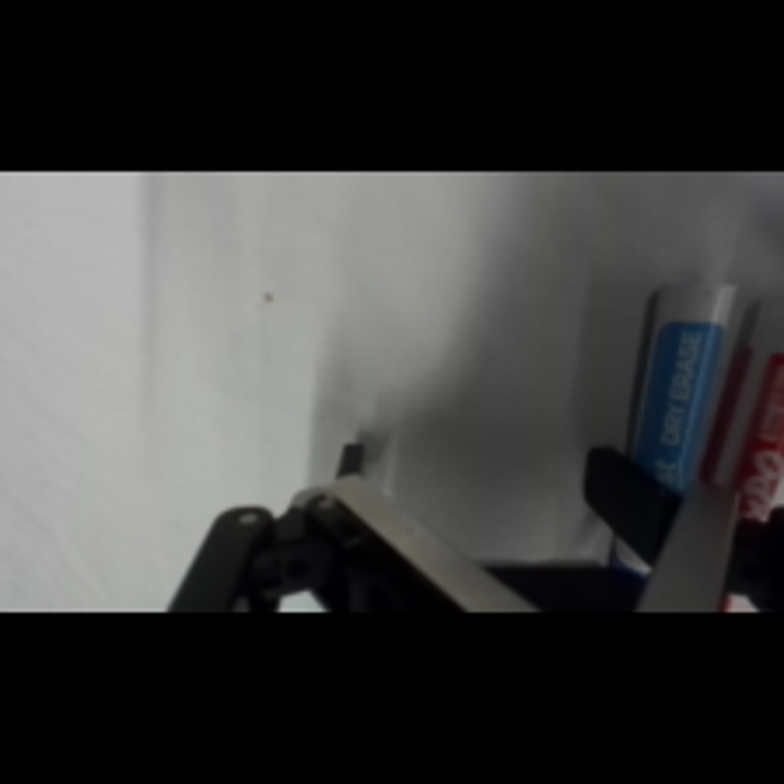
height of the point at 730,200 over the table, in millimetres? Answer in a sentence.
It's 0 mm up.

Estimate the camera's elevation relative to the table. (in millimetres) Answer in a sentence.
It's 153 mm up.

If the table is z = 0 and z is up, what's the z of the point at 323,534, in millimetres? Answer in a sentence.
It's 67 mm up.

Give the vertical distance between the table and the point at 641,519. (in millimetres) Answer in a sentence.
Its height is 35 mm.

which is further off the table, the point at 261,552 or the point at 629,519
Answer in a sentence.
It's the point at 261,552.

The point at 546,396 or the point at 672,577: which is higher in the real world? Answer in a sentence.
It's the point at 672,577.

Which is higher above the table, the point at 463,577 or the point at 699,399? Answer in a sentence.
It's the point at 463,577.

